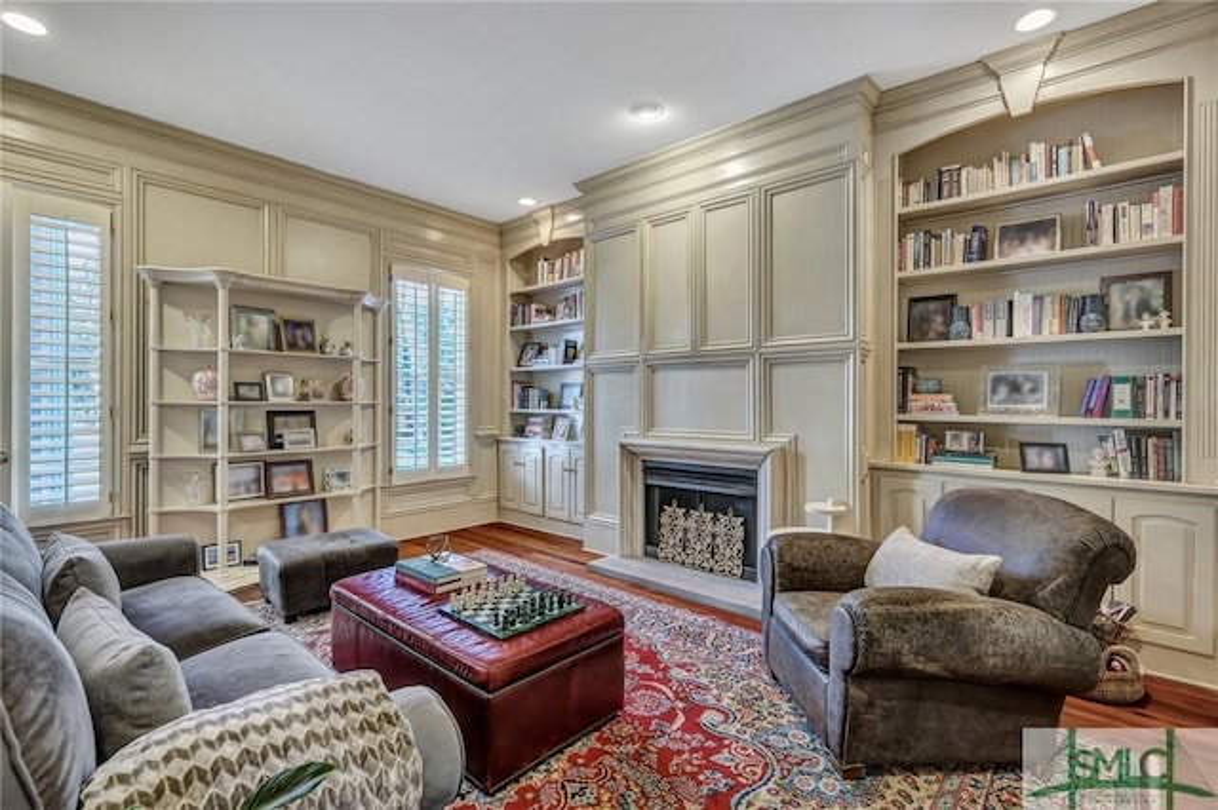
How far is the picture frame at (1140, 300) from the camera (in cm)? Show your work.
Opposite edges: (1100, 290), (1171, 290)
True size ≈ 35.4 cm
Size in the image = 1171 − 1100 = 71 px
Focal length ≈ 560 px
Depth = focal length × true size ÷ size in the image = 560 × 35.4 ÷ 71 = 279.2 cm
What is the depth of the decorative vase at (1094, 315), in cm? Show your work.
Opposite edges: (1093, 293), (1092, 332)
True size ≈ 19.7 cm
Size in the image = √((1093 − 1092)² + (332 − 293)²) = 39 px
Depth = focal length × true size ÷ size in the image = 560 × 19.7 ÷ 39 = 282.9 cm
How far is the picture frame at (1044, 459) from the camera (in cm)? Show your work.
Opposite edges: (1019, 457), (1069, 457)
True size ≈ 26.9 cm
Size in the image = 1069 − 1019 = 50 px
Depth = focal length × true size ÷ size in the image = 560 × 26.9 ÷ 50 = 301.3 cm
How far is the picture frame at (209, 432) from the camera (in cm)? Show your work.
Opposite edges: (209, 407), (208, 452)
True size ≈ 31.0 cm
Size in the image = √((209 − 208)² + (452 − 407)²) = 45 px
Depth = focal length × true size ÷ size in the image = 560 × 31.0 ÷ 45 = 385.8 cm
